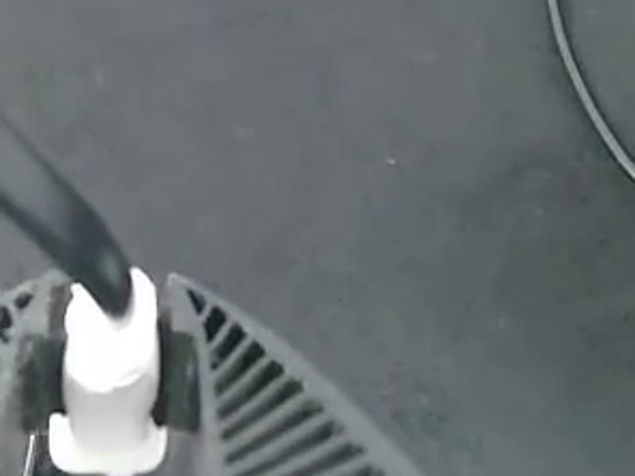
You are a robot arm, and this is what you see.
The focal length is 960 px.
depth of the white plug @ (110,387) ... 11.6cm
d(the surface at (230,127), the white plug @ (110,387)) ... 18.3cm
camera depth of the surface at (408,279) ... 26.2cm
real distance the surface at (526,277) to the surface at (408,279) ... 2.9cm
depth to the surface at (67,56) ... 31.4cm
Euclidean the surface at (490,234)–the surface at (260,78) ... 8.5cm
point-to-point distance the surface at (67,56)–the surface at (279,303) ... 11.8cm
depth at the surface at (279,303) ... 26.5cm
